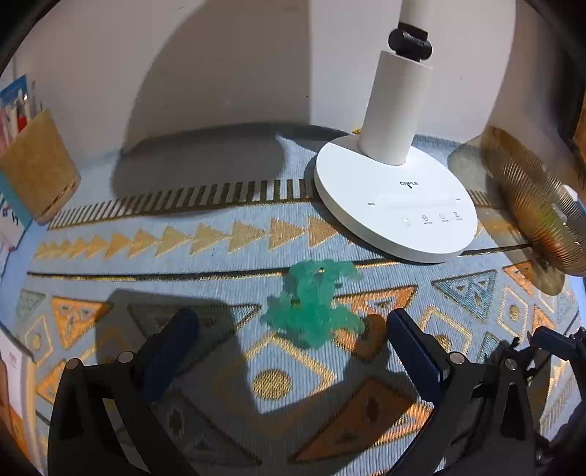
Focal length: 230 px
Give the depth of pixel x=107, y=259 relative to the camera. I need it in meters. 0.130 meters
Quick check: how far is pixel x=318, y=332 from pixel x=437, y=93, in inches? 11.5 inches
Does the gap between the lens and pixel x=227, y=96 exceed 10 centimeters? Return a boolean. true
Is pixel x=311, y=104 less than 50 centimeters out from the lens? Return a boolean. true
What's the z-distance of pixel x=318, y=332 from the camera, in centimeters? 10.9 centimeters
